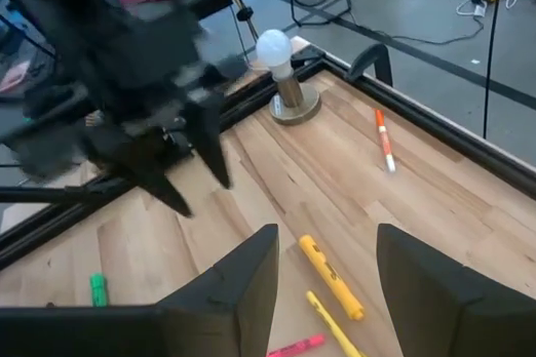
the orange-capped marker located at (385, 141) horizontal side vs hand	right
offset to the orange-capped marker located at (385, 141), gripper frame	right 0.120 m, down 0.065 m, forward 0.401 m
